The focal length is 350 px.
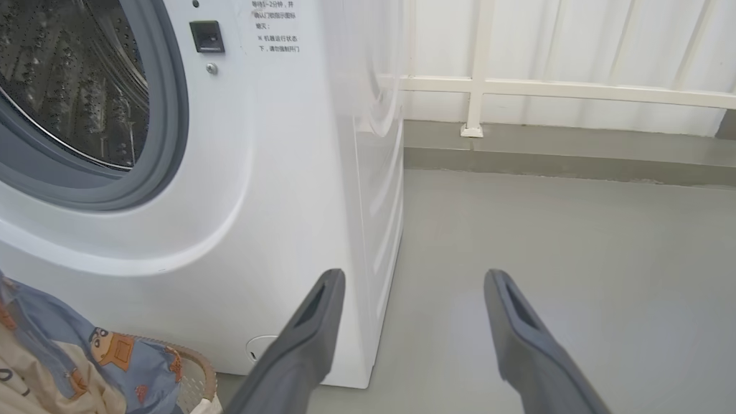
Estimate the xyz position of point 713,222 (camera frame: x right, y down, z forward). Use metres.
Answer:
(0.832, 0.036, 0.768)

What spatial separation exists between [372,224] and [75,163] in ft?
1.103

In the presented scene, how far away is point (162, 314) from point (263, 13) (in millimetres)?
384

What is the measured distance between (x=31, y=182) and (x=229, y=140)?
253 millimetres

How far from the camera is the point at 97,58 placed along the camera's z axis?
0.565 metres

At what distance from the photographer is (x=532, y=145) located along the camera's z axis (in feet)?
3.449

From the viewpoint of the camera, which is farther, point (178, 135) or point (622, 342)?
point (622, 342)

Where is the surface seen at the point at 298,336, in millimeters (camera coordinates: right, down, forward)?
(-15, 28, 76)

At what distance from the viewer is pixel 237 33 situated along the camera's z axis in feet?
0.810

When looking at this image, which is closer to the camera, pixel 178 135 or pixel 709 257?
pixel 178 135

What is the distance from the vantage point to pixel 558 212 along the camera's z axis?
2.794 ft

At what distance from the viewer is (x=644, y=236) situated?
74.9 centimetres

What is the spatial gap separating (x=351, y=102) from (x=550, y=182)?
2.826 ft

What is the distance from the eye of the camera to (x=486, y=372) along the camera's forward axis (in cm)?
50.1

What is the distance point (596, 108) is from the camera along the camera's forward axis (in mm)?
1097

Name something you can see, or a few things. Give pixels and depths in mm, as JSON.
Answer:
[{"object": "basket", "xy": [196, 410], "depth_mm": 344}, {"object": "clothes", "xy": [16, 367], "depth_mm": 277}, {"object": "washing machine", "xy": [290, 181], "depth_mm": 303}, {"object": "white railing", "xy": [626, 95], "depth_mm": 929}]

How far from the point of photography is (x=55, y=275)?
1.471ft

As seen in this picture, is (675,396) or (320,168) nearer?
(320,168)
